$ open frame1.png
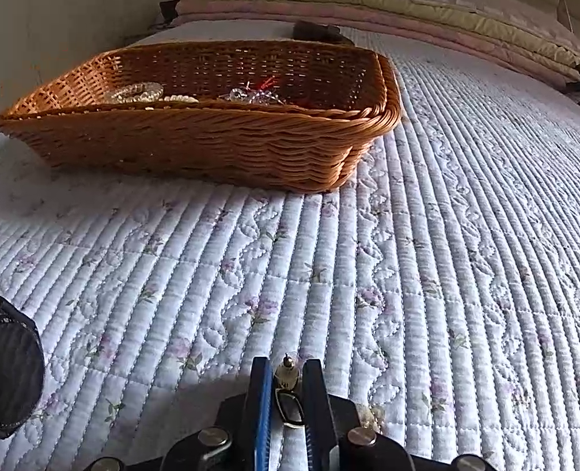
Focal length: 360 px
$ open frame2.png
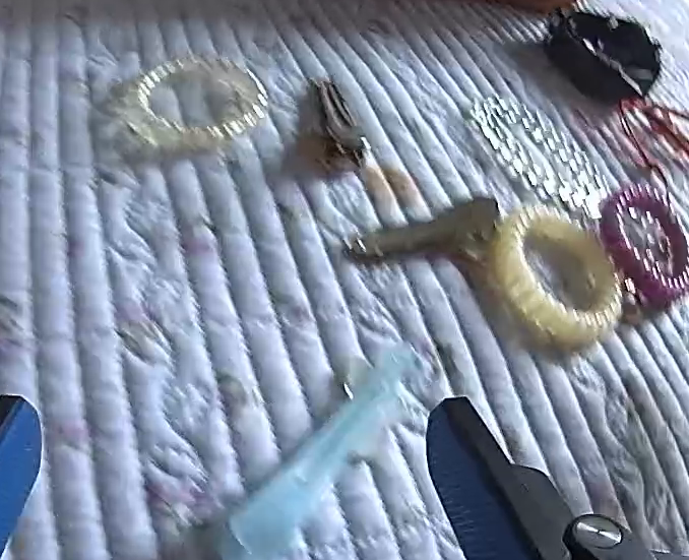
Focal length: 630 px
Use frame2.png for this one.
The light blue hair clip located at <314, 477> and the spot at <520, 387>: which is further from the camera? the spot at <520, 387>
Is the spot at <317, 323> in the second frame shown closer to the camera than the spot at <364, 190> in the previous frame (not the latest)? yes
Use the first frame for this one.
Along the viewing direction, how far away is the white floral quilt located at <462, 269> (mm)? 174 millimeters
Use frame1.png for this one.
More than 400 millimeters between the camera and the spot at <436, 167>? no
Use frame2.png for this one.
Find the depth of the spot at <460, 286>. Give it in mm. 200 millimeters
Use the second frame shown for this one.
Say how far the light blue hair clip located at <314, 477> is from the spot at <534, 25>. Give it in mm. 317 millimeters
